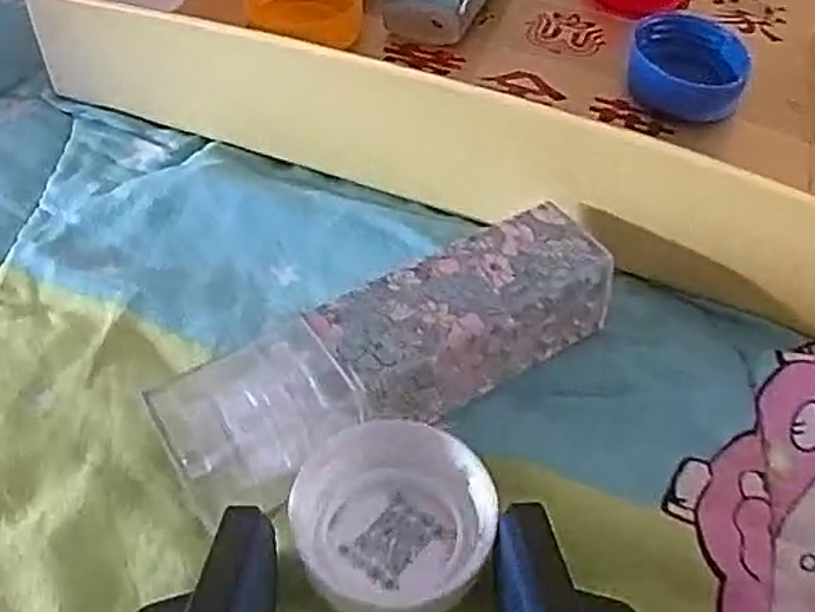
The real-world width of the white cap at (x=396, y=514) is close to 3.0 cm.
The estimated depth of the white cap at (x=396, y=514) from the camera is 12.3 cm.
